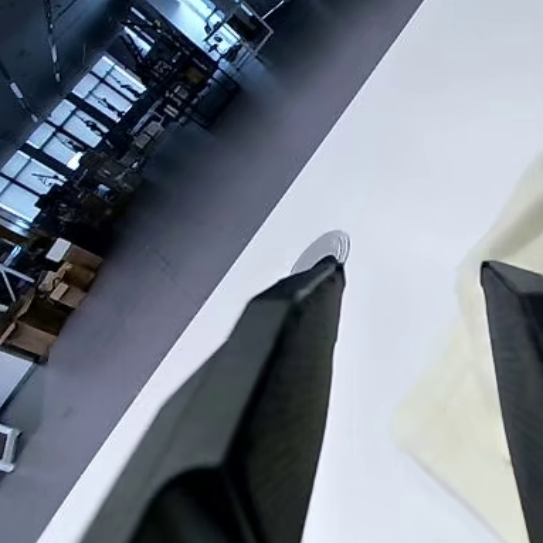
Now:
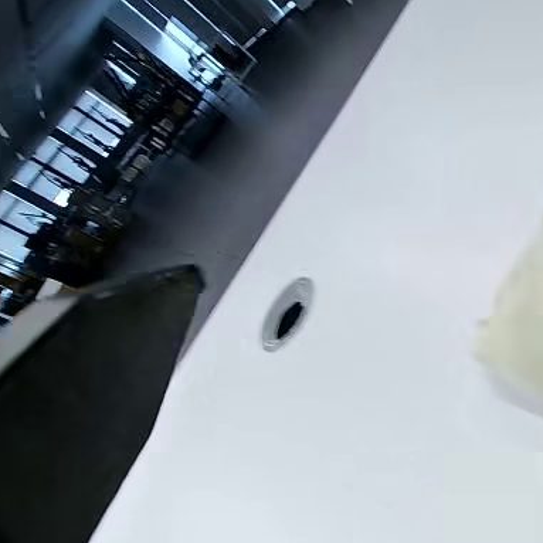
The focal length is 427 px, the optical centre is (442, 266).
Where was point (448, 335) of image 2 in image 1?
hidden
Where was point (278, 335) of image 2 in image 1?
hidden
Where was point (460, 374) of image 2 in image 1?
out of view
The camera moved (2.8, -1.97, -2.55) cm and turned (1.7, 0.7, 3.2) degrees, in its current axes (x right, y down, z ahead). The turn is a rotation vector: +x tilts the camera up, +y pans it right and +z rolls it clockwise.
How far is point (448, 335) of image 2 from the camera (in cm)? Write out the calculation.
Match in image 1: hidden, so can't triangulate
Depth by eye: about 19.9 cm
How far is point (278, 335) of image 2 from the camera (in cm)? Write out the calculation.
Match in image 1: hidden, so can't triangulate
Depth by eye: about 29.5 cm
